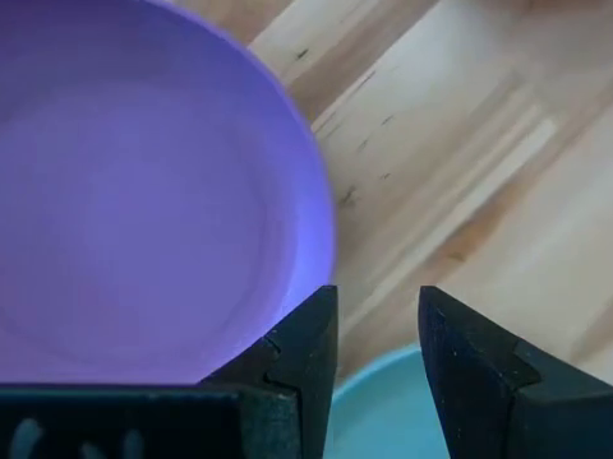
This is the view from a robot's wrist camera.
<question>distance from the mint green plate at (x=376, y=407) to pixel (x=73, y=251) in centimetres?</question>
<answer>16.8 centimetres</answer>
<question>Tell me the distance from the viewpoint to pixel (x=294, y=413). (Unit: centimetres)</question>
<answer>5.4 centimetres</answer>
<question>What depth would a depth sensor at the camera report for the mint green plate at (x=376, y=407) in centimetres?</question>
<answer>21.6 centimetres</answer>
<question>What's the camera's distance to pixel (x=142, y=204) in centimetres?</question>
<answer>19.9 centimetres</answer>
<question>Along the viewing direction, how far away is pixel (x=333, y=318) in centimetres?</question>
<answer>8.8 centimetres</answer>
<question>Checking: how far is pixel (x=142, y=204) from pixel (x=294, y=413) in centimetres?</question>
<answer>16.7 centimetres</answer>
